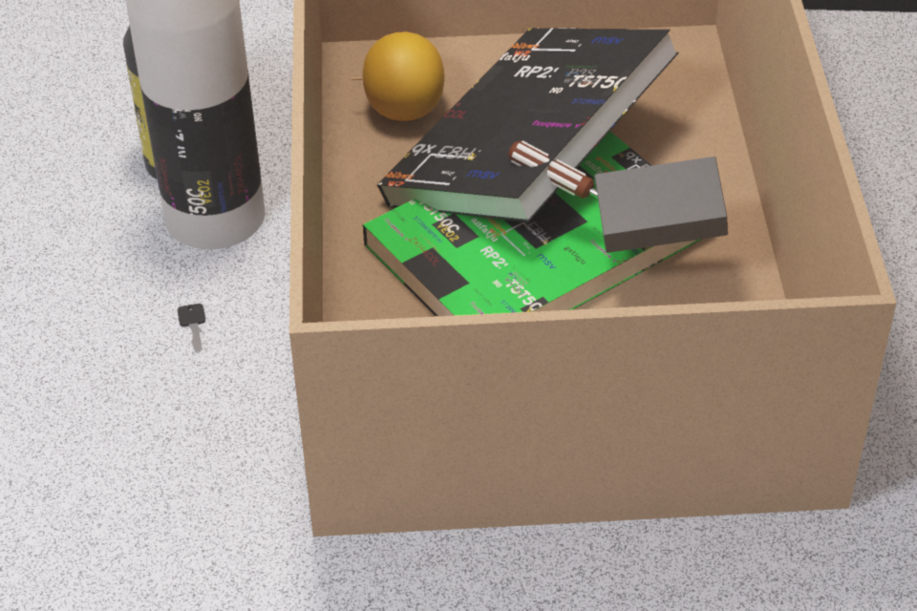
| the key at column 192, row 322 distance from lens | 149 cm. |
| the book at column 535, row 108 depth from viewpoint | 156 cm. |
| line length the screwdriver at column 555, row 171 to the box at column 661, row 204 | 10 cm. |
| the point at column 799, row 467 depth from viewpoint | 131 cm. |
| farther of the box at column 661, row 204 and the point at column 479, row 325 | The box at column 661, row 204. |
